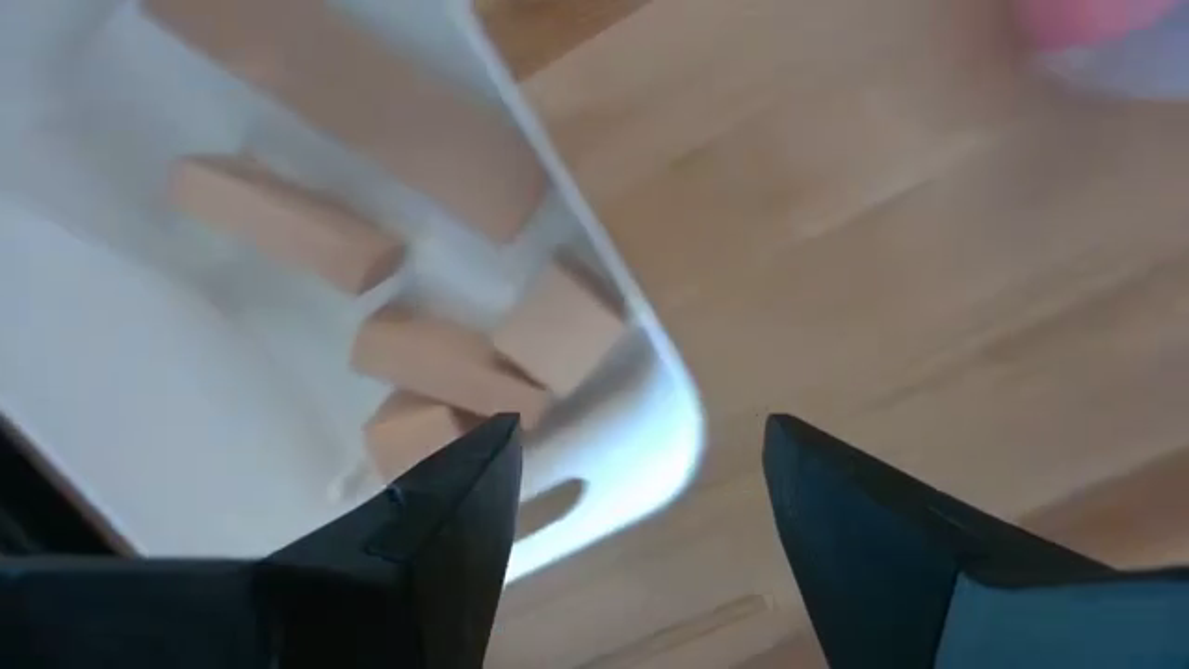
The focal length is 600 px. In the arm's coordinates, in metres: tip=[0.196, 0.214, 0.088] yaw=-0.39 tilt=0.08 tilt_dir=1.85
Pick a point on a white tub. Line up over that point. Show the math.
White tub: at (623, 335)
Going straight down, the gripper lands at: (644, 313)
Gap right in the image ≈ -0.006 m
Gap up in the image ≈ -0.008 m
Image right, in the arm's axes = (cos(yaw), sin(yaw)) = (cos(-0.39), sin(-0.39)) = (0.925, -0.380)
Image up, in the arm's axes = (-sin(yaw), cos(yaw)) = (0.380, 0.925)
Move = gap right × image right + gap up × image up = -0.006 × (0.925, -0.380) + (-0.008) × (0.380, 0.925) = (-0.009, -0.005) m
New position = tip + move = (0.196, 0.214) + (-0.009, -0.005) = (0.187, 0.209) m
Length of the move = √((-0.009)² + (-0.005)²) = 0.010 m
Lined up before the move (within 0.02 m)? 0.010 < 0.02, so yes
